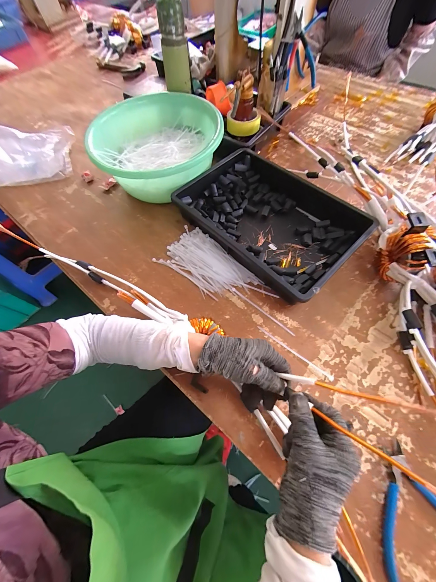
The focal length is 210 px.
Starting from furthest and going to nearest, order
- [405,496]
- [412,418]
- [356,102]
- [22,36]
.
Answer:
[22,36]
[356,102]
[412,418]
[405,496]

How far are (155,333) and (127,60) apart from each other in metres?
1.22

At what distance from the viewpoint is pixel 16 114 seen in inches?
29.77

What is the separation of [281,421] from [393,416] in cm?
17.3

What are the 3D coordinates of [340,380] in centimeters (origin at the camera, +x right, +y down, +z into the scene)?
(20.3, 15.0, 34.9)

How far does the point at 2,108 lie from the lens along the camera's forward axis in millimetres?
772

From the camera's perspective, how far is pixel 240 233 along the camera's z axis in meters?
0.49

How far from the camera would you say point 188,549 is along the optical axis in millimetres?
361

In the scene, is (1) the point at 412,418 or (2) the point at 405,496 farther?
(1) the point at 412,418

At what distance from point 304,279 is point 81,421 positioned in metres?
1.18

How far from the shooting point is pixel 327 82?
79.0cm

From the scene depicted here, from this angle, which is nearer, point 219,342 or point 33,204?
point 219,342

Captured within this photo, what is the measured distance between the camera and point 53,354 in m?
0.27

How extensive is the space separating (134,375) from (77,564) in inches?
36.89

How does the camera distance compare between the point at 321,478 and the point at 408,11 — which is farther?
the point at 408,11

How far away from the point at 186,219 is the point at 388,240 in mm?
415

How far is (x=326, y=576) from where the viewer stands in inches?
6.64

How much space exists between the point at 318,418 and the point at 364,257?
14.30 inches

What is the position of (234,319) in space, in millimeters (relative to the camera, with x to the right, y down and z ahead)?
(32, 55, 407)

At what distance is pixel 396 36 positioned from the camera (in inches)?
34.96

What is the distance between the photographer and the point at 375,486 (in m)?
0.29

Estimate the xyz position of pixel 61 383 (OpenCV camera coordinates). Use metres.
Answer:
(-0.760, 0.451, 0.999)

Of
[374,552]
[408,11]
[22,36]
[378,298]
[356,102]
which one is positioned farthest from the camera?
[22,36]
